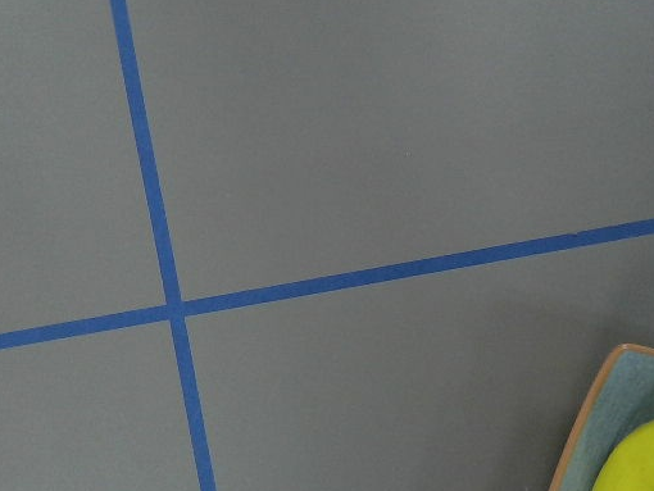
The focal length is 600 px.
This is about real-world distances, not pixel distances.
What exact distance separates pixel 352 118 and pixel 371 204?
0.058 metres

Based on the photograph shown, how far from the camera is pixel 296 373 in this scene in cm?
39.6

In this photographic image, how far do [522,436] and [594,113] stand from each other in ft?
0.729

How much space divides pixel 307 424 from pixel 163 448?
9.7 cm

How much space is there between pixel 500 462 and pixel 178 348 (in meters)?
0.230

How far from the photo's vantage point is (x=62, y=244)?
39.5 cm

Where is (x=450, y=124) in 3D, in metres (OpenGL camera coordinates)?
(0.082, 0.080, -0.395)

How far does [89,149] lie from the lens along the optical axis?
39.5cm

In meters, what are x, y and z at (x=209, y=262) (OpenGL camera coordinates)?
(-0.077, -0.011, -0.395)

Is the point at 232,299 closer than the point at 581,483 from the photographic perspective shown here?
No

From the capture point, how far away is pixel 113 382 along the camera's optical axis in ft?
1.298

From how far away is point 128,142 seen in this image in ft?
1.295

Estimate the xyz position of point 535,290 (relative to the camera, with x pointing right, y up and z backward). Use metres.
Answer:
(0.140, -0.030, -0.396)

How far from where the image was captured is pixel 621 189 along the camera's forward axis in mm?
396

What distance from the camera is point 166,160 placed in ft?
1.295

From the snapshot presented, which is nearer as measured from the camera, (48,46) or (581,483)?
(581,483)

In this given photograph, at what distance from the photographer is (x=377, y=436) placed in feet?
1.301

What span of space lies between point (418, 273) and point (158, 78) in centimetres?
21.3

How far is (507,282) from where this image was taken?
396 millimetres

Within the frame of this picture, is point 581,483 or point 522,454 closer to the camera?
point 581,483

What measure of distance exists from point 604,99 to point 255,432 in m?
0.322
